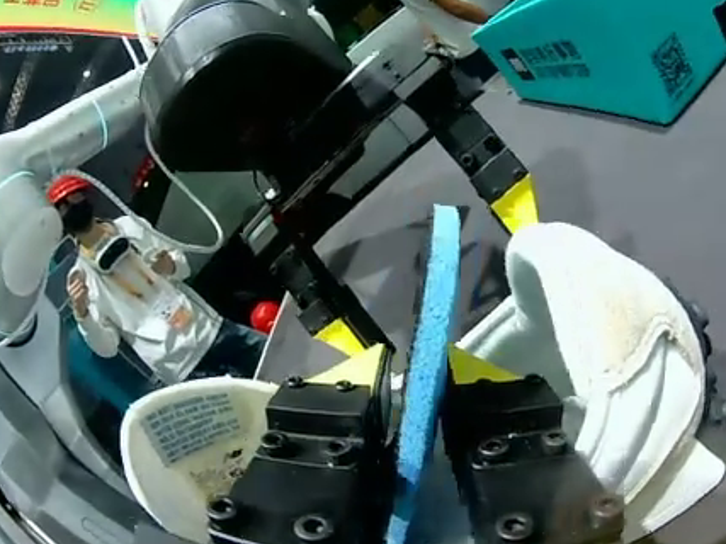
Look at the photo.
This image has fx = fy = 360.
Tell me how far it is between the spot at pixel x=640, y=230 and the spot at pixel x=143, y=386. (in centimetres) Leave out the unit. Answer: 234.0
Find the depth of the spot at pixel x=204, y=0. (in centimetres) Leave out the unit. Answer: 13.2
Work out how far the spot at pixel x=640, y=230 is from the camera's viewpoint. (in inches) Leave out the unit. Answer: 7.1
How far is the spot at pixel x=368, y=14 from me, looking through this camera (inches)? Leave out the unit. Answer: 82.6
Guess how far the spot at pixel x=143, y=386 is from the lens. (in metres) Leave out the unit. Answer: 1.808
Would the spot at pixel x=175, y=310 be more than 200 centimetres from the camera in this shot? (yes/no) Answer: no
